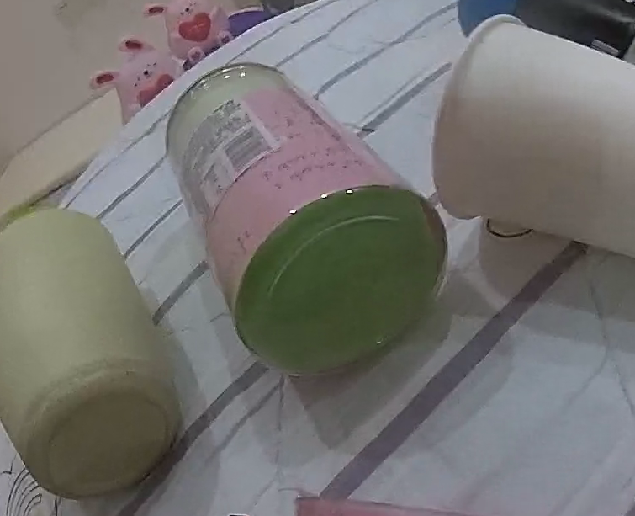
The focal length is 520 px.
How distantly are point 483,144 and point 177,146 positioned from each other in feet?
0.41

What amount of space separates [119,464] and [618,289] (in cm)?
17.7

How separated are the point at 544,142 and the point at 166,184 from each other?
9.19 inches

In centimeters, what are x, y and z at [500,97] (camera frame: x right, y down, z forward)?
(4.6, -4.6, 13.1)

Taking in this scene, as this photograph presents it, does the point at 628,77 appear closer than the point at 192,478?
Yes

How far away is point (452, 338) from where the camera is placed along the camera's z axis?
158mm

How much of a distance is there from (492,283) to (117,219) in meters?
0.23

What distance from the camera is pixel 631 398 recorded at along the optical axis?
120 mm

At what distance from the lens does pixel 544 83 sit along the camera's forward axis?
0.414 ft

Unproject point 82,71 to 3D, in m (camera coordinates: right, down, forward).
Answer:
(-0.712, -0.585, 1.371)

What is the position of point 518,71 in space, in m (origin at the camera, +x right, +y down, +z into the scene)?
(0.051, -0.054, 0.130)

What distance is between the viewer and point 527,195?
5.46 inches

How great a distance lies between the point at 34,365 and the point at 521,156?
0.16m

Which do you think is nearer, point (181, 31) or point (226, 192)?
point (226, 192)

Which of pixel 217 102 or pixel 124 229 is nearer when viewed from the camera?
pixel 217 102

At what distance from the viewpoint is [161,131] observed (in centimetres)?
36.4

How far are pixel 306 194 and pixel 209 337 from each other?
9.7cm

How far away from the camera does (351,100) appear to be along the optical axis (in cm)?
27.7

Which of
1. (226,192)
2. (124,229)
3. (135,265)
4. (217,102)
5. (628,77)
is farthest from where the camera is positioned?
(124,229)

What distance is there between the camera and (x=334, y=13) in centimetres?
38.1

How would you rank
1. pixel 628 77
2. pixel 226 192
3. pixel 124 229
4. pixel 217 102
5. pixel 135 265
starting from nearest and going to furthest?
1. pixel 628 77
2. pixel 226 192
3. pixel 217 102
4. pixel 135 265
5. pixel 124 229

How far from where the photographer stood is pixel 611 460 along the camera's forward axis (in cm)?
11.3

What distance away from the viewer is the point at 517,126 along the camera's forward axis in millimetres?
129
